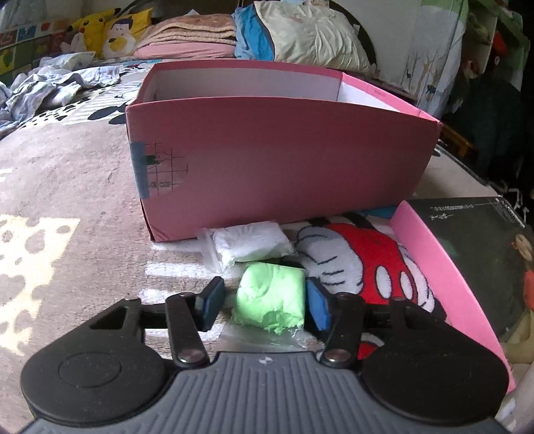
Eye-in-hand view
Would nudging the camera rightward bring the pink box lid closer to the middle of the view?
a: no b: yes
=> b
Which item needs only a narrow doorway for the arm to carry it through, the open pink box at [283, 160] or the white packet at [250, 245]?
a: the open pink box b: the white packet
=> b
In a mirrored, selfie-style preview of this shot, which way from the white packet at [250, 245] is the pink box lid: right or left?
a: right b: left
=> b
Which would need a smaller patch of clear table to be put down, the white packet at [250, 245] or the open pink box at [283, 160]?
a: the white packet b: the open pink box
=> a
